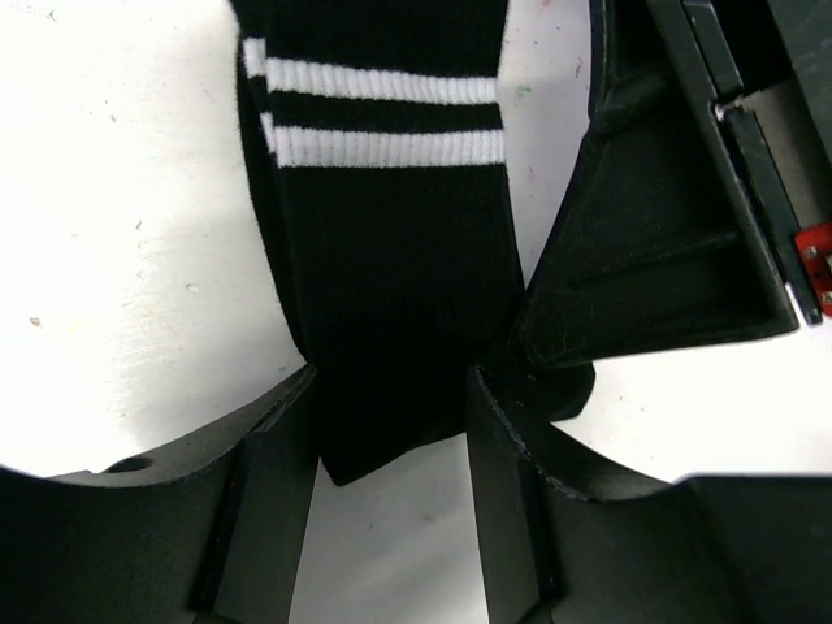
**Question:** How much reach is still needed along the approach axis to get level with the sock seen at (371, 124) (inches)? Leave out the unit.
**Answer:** 2.4

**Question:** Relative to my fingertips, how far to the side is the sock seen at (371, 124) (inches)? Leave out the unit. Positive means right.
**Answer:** -0.3

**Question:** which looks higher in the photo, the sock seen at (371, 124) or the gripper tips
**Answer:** the sock seen at (371, 124)

